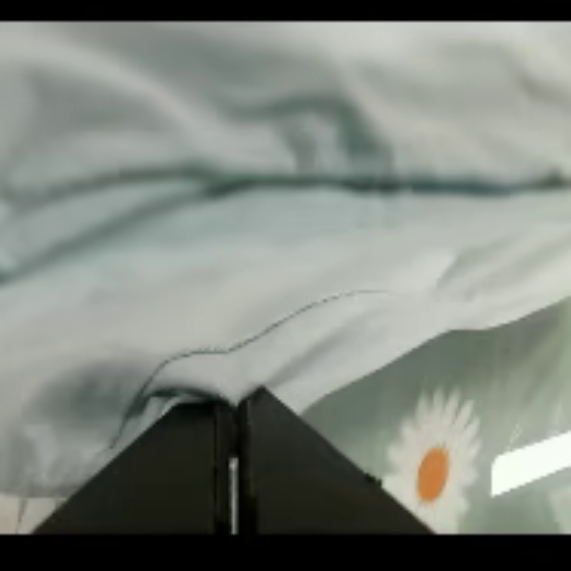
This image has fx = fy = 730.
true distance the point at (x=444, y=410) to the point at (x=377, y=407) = 76 mm.
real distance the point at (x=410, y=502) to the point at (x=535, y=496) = 178 mm.
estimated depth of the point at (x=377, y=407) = 471 mm.
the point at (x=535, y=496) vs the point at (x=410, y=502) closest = The point at (x=410, y=502).
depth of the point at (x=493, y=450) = 573 mm.
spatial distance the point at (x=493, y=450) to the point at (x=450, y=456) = 58 mm.
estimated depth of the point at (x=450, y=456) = 532 mm.
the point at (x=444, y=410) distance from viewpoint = 523 mm.
